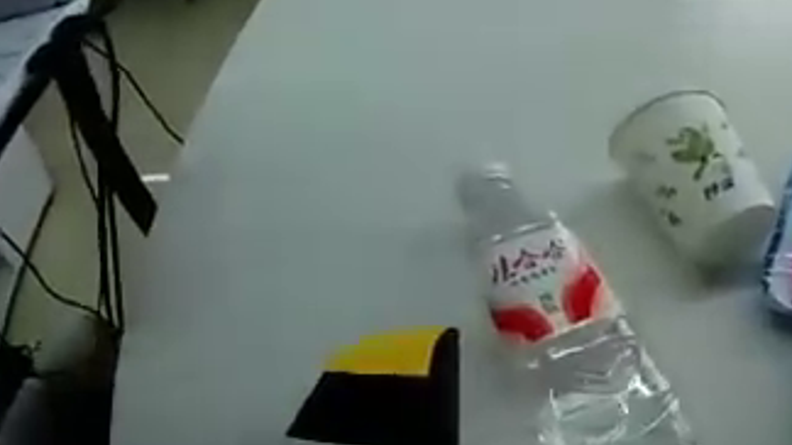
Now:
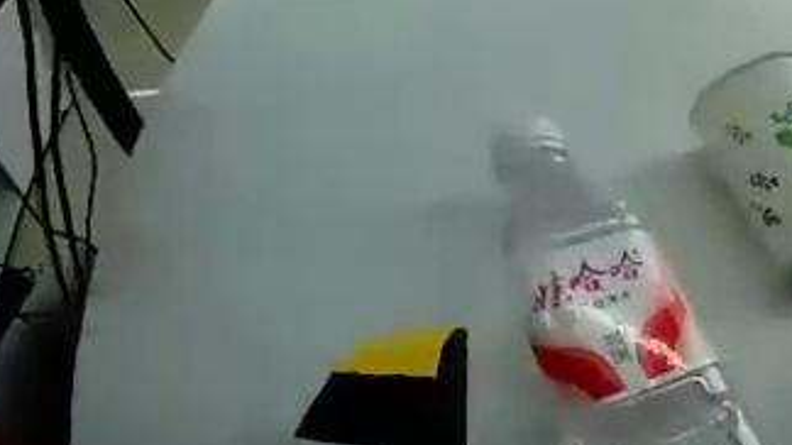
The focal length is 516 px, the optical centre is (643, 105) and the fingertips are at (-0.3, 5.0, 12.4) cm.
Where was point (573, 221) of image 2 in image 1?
[513, 224]
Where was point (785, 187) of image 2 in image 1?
[681, 193]
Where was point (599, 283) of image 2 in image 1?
[534, 262]
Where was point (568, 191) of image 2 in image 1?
[512, 208]
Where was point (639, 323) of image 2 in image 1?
[563, 286]
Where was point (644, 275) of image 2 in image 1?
[566, 256]
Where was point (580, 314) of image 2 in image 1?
[521, 283]
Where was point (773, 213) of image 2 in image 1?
[675, 216]
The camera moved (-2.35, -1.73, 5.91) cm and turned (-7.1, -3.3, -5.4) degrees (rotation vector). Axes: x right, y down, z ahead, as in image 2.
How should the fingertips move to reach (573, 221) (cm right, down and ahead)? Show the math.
Match in image 1: (513, 224)
Lens distortion: small
Corrected for the turn = (513, 224) rotated by (7.1, 3.3, 5.4) degrees = (539, 146)
Parallax in y = 146 - 221 = -75 px
Pixels from centre = 146 - 105 = 41 px
Depth = (focal length * move down - pixels from centre * move ahead) / parallax = (516 * (-1.73) - 41 * 5.91) / (-75) = (-892.68 - 242.31) / (-75) = -1134.99 / (-75) = 15.1 cm
Right of the camera = (x - centre x) * depth / focal length = (573 - 643) * 15.1 / 516 = -2.0 cm
Down from the camera = (y - centre y) * depth / focal length = (221 - 105) * 15.1 / 516 = 3.4 cm
From the fingertips = (right, down, depth) - fingertips = (-2.0, 3.4, 15.1) - (-0.3, 5.0, 12.4) = (-1.7, -1.6, 2.7) cm
Would closing now pinch that exact spot? no
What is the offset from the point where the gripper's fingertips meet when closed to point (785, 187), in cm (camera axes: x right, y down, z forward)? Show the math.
Match in image 1: (681, 193)
Lens distortion: small
Corrected for the turn = (681, 193) rotated by (7.1, 3.3, 5.4) degrees = (705, 133)
Parallax in x = 705 - 785 = -80 px
Pixels from centre = 705 - 643 = 62 px
Depth = (focal length * move right - pixels from centre * move ahead) / parallax = (516 * (-2.35) - 62 * 5.91) / (-80) = (-1212.6 - 366.42) / (-80) = -1579.02 / (-80) = 19.7 cm
Right of the camera ≈ 5.7 cm
Down from the camera ≈ 3.2 cm
From the fingertips = (right, down, depth) - fingertips = (5.7, 3.2, 19.7) - (-0.3, 5.0, 12.4) = (6.0, -1.8, 7.3) cm
Would closing now pinch that exact spot? no
